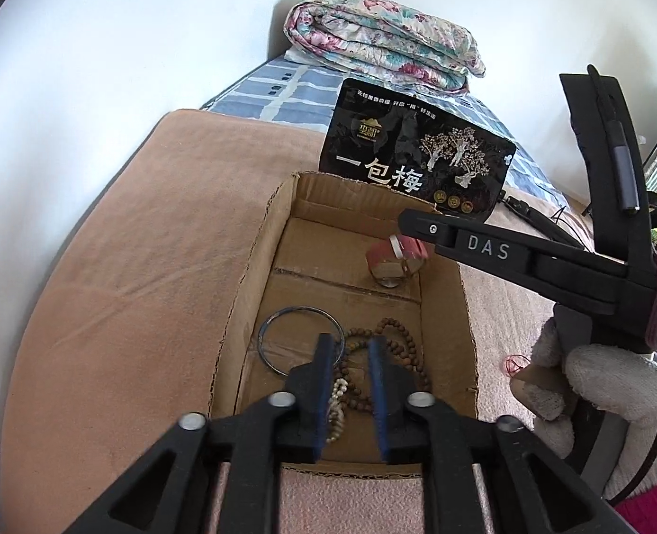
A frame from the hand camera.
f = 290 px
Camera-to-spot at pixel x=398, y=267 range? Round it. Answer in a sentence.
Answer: From where the picture was taken, the spot at pixel x=398, y=267 is about 26 centimetres away.
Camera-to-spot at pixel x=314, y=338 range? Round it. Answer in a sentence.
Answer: Looking through the camera, the spot at pixel x=314, y=338 is about 24 centimetres away.
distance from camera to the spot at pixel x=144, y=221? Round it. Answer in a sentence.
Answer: The spot at pixel x=144, y=221 lies at roughly 28 centimetres from the camera.
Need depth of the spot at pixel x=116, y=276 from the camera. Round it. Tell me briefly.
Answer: The spot at pixel x=116, y=276 sits 23 centimetres from the camera.
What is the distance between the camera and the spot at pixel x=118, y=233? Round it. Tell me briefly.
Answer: The depth of the spot at pixel x=118, y=233 is 26 centimetres.
